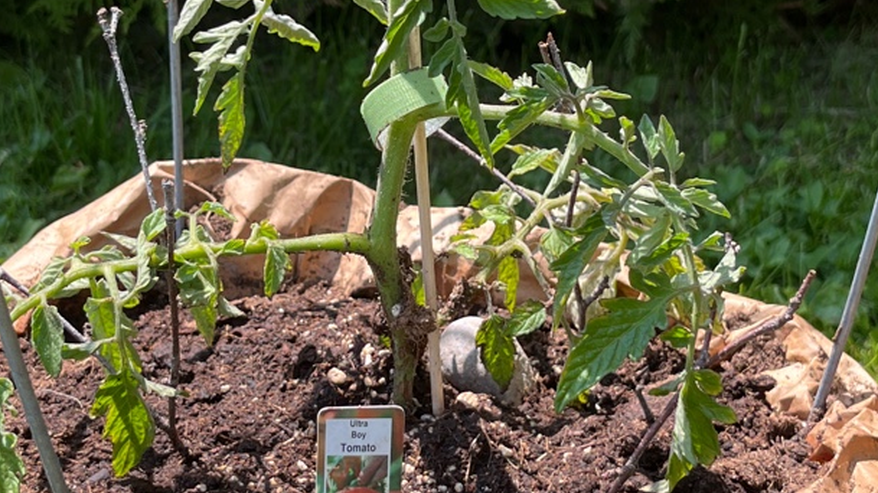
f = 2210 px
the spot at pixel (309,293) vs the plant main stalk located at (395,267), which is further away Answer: The spot at pixel (309,293)
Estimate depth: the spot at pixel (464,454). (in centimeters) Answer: About 92.1 cm
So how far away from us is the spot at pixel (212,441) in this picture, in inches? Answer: About 36.7 in
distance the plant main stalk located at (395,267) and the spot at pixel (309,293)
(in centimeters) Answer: About 15.9 cm
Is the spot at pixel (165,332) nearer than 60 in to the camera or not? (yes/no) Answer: Yes
